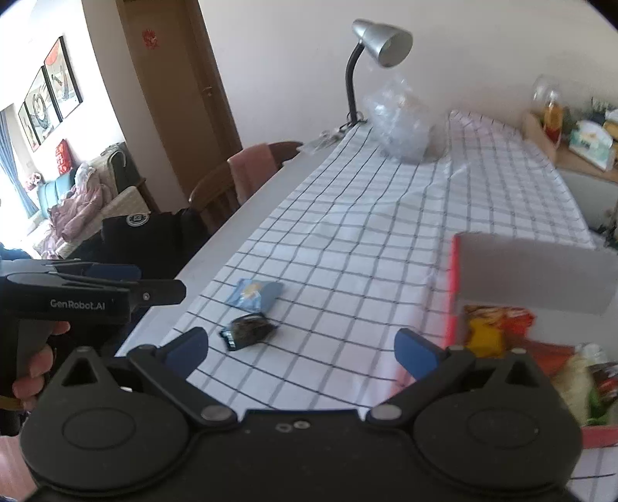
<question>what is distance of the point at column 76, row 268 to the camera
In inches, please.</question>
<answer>7.6 in</answer>
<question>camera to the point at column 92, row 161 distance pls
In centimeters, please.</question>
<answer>163.6 cm</answer>
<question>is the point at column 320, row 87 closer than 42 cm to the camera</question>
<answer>No</answer>
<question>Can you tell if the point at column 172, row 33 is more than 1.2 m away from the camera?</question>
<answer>Yes</answer>
